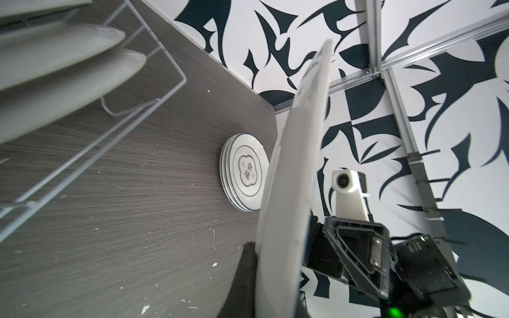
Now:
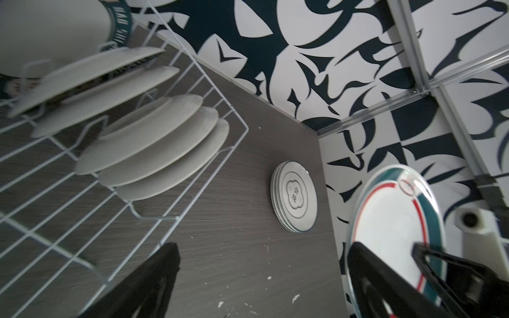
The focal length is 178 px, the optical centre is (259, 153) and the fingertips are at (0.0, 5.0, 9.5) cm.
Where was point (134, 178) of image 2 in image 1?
out of view
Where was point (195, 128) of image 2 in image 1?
[65, 41]
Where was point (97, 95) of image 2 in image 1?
out of view
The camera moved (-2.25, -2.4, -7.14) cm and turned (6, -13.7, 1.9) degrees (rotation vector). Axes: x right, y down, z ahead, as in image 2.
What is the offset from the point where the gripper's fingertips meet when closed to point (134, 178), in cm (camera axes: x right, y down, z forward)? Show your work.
Same point in image 1: out of view, so can't triangulate
Estimated depth ≈ 18.4 cm
Right of the camera = (x - centre x) * depth / focal length = (134 - 259) * 18.4 / 178 = -12.9 cm
Down from the camera = (y - centre y) * depth / focal length = (178 - 153) * 18.4 / 178 = 2.6 cm
From the fingertips = (right, down, depth) - fingertips = (-12.9, 2.6, 18.4) - (0.0, 5.0, 9.5) = (-12.9, -2.4, 8.9) cm
Between the fingers? no
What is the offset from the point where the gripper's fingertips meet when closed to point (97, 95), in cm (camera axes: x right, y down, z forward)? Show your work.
Same point in image 1: out of view, so can't triangulate
Estimated depth ≈ 17.9 cm
Right of the camera ≈ -16.4 cm
Down from the camera ≈ -5.5 cm
From the fingertips = (right, down, depth) - fingertips = (-16.4, -5.5, 17.9) - (0.0, 5.0, 9.5) = (-16.4, -10.5, 8.4) cm
Between the fingers? no
